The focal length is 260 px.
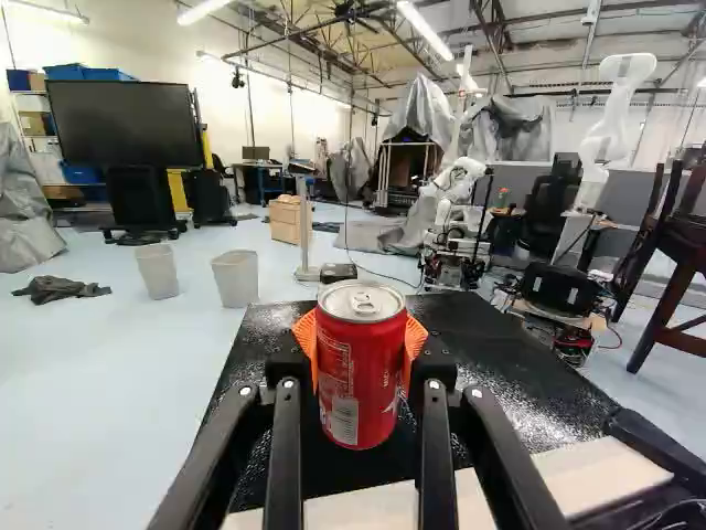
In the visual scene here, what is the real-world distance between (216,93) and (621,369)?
7465mm

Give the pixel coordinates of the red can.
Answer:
[361, 381]

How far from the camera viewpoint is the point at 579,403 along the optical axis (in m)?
0.303

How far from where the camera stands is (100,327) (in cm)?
171.3

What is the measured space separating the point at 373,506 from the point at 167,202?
4.392 m

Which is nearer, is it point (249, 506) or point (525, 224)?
point (249, 506)

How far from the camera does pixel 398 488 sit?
0.219 m

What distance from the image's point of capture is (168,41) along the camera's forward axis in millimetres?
4560

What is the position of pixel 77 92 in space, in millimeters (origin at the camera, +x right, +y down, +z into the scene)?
(-3011, -1945, 2649)

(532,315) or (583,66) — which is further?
(583,66)

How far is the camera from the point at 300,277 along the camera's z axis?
253.1 cm

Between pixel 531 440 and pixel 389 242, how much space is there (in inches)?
132.47

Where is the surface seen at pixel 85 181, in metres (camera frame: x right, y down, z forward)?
(-4.071, -1.387, 3.770)

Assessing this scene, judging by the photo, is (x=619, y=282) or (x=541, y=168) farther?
(x=541, y=168)

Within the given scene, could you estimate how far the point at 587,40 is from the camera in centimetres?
517.9

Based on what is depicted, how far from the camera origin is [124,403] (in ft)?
3.884

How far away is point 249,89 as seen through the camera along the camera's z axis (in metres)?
5.886

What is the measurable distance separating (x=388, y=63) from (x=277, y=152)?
3750mm
